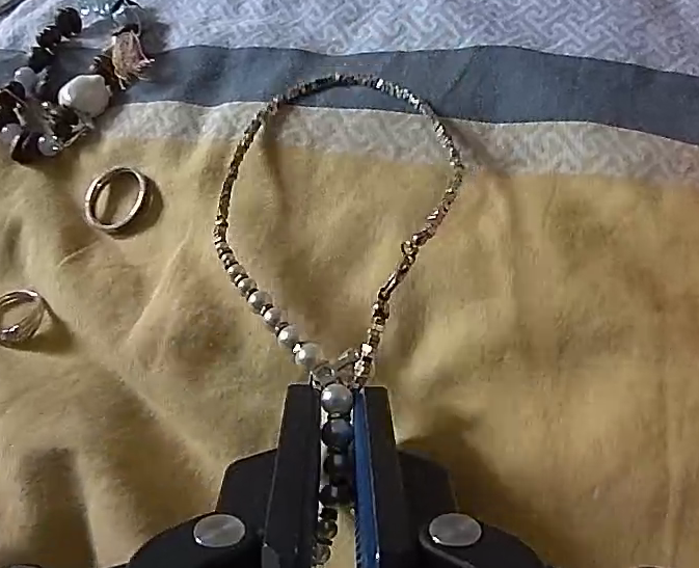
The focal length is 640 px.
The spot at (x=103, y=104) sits 190mm from the camera.
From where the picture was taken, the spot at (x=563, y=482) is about 115mm away.
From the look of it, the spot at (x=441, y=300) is 138mm from the camera.
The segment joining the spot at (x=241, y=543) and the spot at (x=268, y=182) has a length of 104mm.
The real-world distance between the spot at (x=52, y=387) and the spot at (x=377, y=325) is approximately 80mm.
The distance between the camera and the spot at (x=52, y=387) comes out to 144mm.
